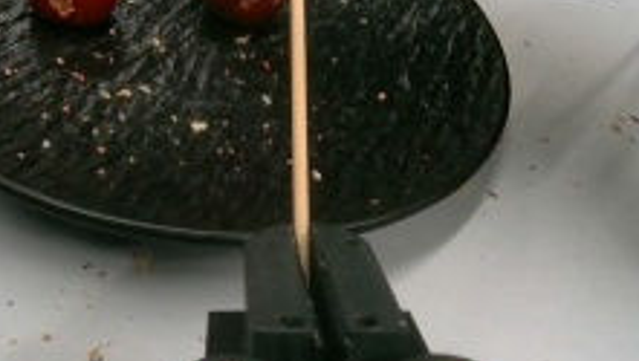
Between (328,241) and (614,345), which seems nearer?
(328,241)

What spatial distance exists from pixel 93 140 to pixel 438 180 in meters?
0.094

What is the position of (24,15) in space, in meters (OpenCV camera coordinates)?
(-0.096, -0.054, 0.198)

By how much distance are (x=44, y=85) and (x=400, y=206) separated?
10.7 cm

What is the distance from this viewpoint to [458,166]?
0.604 feet

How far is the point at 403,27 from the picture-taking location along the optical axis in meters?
0.245

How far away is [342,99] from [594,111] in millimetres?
112

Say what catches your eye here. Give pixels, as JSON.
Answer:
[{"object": "skewer", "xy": [296, 82]}]

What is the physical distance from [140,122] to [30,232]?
4.5 cm

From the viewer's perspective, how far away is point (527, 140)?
0.240 metres

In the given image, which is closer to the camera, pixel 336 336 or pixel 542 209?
pixel 336 336

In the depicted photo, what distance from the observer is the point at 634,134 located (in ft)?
0.851

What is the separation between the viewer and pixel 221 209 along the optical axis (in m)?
0.153

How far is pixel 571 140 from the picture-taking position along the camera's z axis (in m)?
0.247

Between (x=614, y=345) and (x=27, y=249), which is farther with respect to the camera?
(x=614, y=345)

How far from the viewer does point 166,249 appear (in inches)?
6.42

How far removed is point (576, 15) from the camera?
1.050 ft

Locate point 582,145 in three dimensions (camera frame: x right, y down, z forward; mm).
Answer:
(95, -12, 246)
